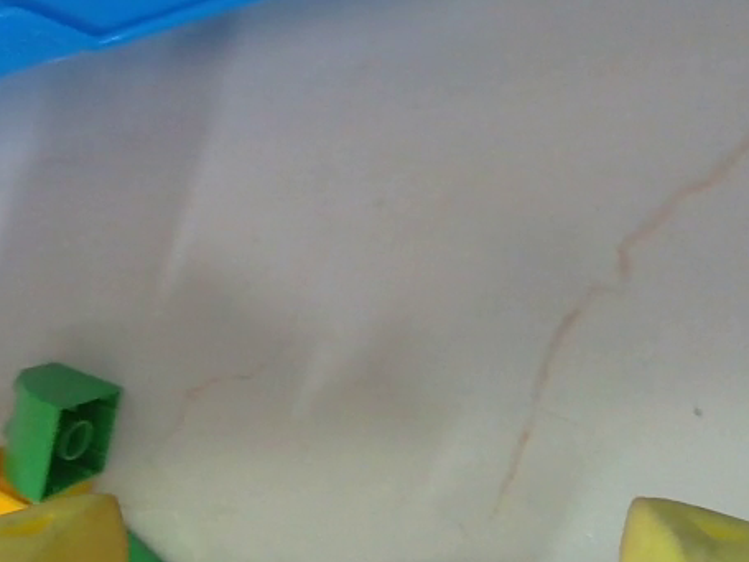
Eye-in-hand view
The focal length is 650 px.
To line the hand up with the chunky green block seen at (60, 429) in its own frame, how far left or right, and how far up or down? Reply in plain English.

Shift 3.8 inches left and 2.1 inches down.

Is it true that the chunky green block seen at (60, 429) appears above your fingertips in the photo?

Yes.

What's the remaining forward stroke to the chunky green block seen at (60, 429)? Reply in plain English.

Roughly 3.6 inches.

